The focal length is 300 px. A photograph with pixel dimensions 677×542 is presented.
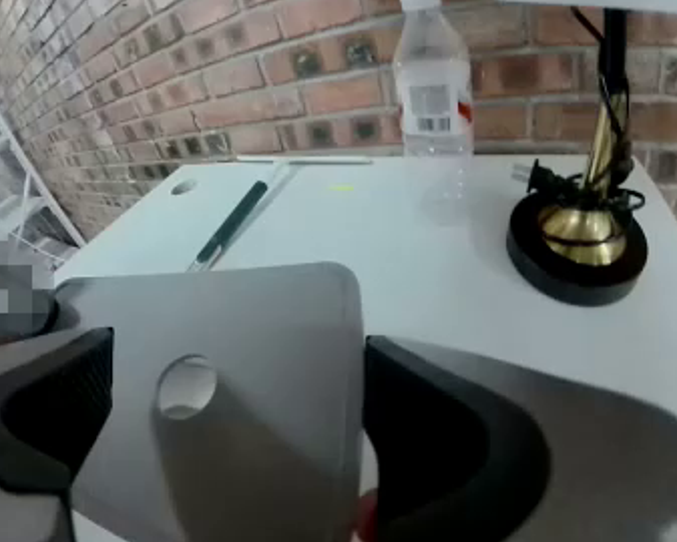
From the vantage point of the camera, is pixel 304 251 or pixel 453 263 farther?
pixel 304 251

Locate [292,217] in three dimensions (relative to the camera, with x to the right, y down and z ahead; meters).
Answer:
(-0.057, -0.066, 0.379)

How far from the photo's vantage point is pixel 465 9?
0.264 metres

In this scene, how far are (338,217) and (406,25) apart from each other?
0.219 metres

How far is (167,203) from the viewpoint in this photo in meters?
0.467

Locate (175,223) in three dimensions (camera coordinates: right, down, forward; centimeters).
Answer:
(-24.7, -6.6, 41.6)

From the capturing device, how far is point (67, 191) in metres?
0.973

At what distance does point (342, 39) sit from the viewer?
321 mm

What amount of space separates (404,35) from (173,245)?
0.375m

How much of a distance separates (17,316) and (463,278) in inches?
12.82

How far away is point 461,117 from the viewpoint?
0.230 m

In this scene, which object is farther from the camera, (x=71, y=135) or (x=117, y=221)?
(x=71, y=135)

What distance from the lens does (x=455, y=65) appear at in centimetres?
20.1

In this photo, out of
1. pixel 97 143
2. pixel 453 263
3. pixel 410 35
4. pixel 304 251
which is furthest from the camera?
pixel 97 143

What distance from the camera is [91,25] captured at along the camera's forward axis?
0.345 meters

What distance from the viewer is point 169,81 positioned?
42.6 centimetres

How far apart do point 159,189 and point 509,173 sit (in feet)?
1.927
